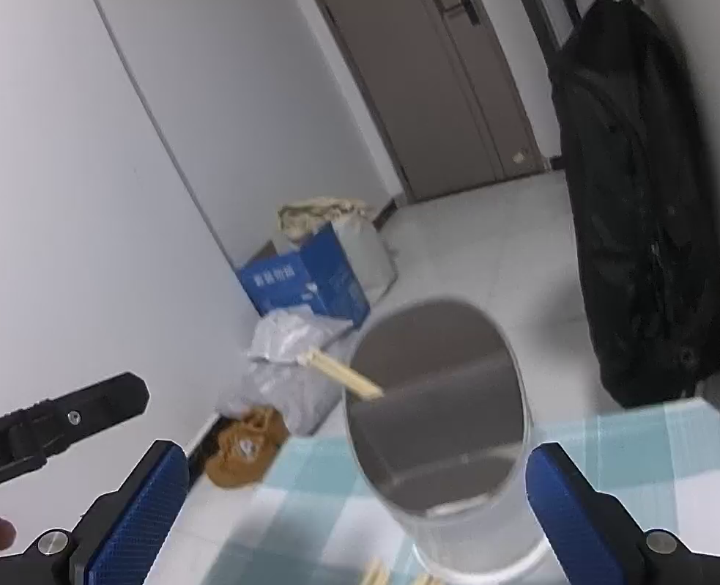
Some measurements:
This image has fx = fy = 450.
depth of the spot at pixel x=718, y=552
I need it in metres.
0.187 m
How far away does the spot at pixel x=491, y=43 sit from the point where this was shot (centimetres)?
202.4 cm
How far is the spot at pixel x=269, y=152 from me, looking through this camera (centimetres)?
179.2 cm
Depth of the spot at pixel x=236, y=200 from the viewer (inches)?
62.6 in
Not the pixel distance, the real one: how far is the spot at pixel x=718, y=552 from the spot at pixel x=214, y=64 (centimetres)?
194.4 cm
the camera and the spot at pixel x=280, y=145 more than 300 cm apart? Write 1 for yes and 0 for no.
0
